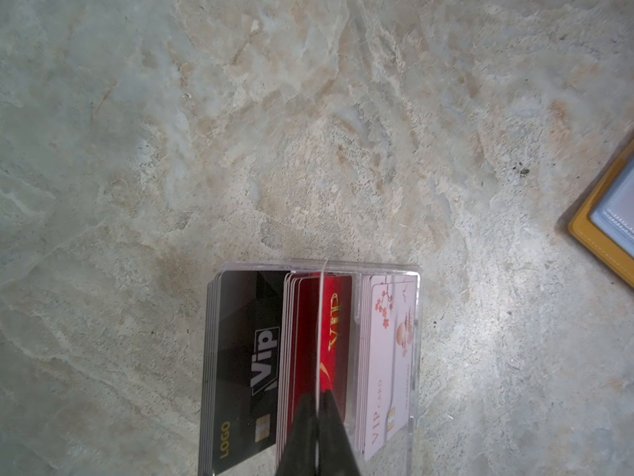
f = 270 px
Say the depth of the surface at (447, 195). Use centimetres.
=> 18.7cm.
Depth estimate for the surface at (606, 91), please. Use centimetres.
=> Depth: 18.8cm.
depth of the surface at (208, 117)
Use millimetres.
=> The surface at (208, 117) sits about 196mm away.
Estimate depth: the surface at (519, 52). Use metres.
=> Estimated at 0.191m.
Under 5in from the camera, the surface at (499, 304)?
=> no
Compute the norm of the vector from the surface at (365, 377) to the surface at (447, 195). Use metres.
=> It comes to 0.127m.
